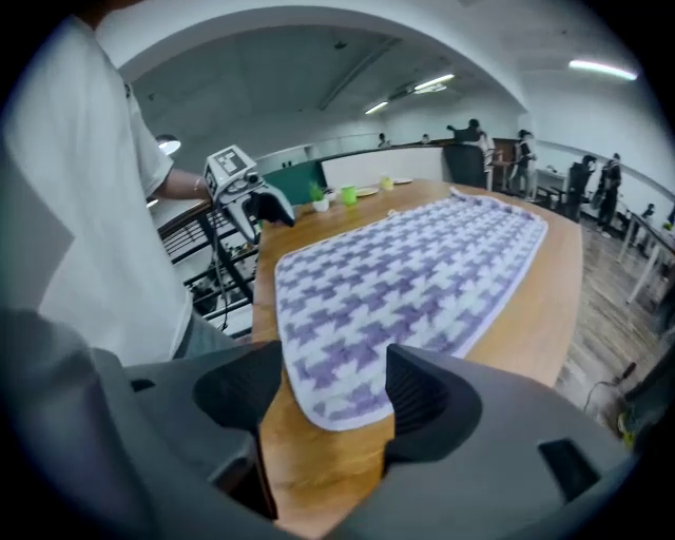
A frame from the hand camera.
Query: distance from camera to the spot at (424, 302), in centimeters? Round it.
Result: Around 21 centimeters
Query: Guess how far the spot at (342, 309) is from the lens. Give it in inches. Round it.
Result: Around 9 inches
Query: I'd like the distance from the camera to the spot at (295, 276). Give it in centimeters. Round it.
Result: Around 33 centimeters
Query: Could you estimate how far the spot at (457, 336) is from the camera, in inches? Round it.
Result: Around 6 inches
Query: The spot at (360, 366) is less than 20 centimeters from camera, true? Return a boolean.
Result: True
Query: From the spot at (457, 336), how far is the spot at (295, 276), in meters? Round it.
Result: Around 0.30 meters
